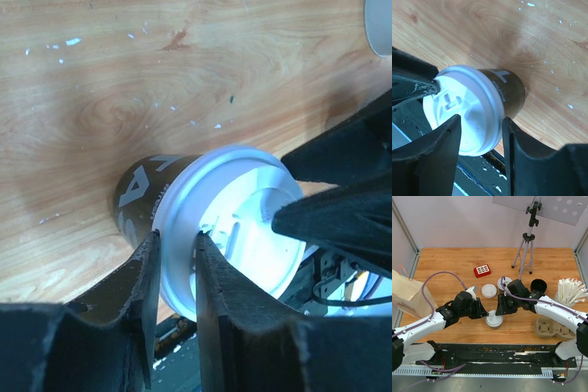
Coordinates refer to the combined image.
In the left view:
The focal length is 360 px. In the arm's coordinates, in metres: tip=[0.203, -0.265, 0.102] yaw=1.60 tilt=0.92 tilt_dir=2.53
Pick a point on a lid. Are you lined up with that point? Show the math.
Lid: pixel (237, 212)
Going straight down, the gripper lands at: (178, 240)
Gap right in the image ≈ 0.025 m
Gap up in the image ≈ 0.011 m
Image right, in the arm's axes = (cos(yaw), sin(yaw)) = (cos(1.60), sin(1.60)) = (-0.029, 1.000)
Image up, in the arm's axes = (-sin(yaw), cos(yaw)) = (-1.000, -0.029)
Move = gap right · image right + gap up · image up = 0.025 · (-0.029, 1.000) + 0.011 · (-1.000, -0.029) = (-0.012, 0.025) m
Goal = tip + move = (0.203, -0.265) + (-0.012, 0.025) = (0.191, -0.240) m
Length of the move = √((-0.012)² + 0.025²) = 0.028 m
Lined up (within 0.02 m)? 0.028 ≥ 0.02, so no
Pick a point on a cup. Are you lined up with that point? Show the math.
Cup: pixel (143, 191)
Going straight down, the gripper lands at: (178, 240)
Gap right in the image ≈ 0.019 m (as if seen from straight overhead; perspective puts the point's pixel left of the landing spot)
Gap up in the image ≈ 0.010 m
Image right, in the arm's axes = (cos(yaw), sin(yaw)) = (cos(1.60), sin(1.60)) = (-0.029, 1.000)
Image up, in the arm's axes = (-sin(yaw), cos(yaw)) = (-1.000, -0.029)
Move = gap right · image right + gap up · image up = 0.019 · (-0.029, 1.000) + 0.010 · (-1.000, -0.029) = (-0.011, 0.019) m
Goal = tip + move = (0.203, -0.265) + (-0.011, 0.019) = (0.192, -0.246) m
Length of the move = √((-0.011)² + 0.019²) = 0.022 m
Lined up (within 0.02 m)? 0.022 ≥ 0.02, so no
